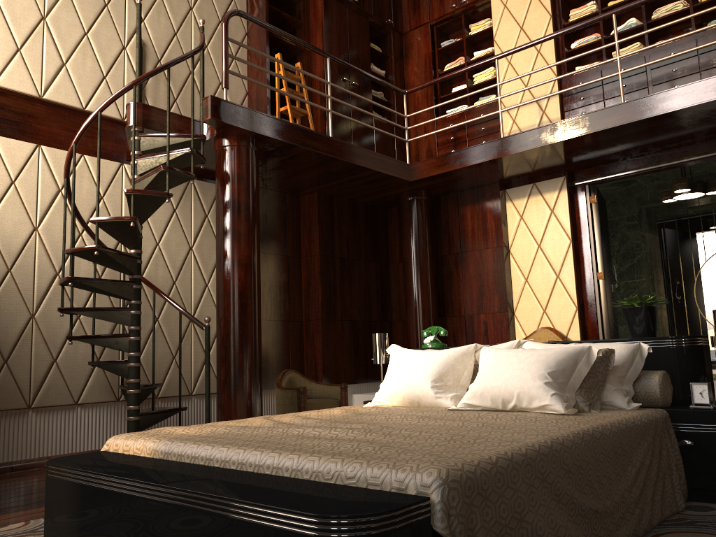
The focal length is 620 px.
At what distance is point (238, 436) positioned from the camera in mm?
2026

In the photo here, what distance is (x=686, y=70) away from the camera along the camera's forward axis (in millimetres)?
4946

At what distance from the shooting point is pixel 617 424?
206 centimetres

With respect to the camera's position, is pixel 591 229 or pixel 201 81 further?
pixel 591 229

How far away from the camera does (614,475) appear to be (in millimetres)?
1946

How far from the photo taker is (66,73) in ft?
14.6

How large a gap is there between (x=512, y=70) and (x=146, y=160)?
359 centimetres

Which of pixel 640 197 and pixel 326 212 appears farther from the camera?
pixel 640 197

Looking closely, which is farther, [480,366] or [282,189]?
[282,189]

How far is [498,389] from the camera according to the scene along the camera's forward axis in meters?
2.45

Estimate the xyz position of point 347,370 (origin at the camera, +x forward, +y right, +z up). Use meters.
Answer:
(5.90, -0.10, -0.97)

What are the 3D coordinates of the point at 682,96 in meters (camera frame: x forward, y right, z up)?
(4.20, 2.20, 1.16)

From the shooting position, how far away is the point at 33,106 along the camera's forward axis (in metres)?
4.34

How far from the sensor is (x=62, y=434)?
4137mm

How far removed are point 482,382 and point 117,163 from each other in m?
3.39

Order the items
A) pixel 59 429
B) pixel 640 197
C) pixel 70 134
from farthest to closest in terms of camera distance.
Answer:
1. pixel 640 197
2. pixel 70 134
3. pixel 59 429

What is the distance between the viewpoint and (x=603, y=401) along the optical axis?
2.51m

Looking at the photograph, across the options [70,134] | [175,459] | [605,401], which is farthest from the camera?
[70,134]

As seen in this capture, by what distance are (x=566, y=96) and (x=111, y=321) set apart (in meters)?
4.27

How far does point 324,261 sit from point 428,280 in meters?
1.01

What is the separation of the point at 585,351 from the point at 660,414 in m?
0.36

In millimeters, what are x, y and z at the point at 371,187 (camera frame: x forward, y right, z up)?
(5844, 129, 761)

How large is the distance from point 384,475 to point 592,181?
468 centimetres
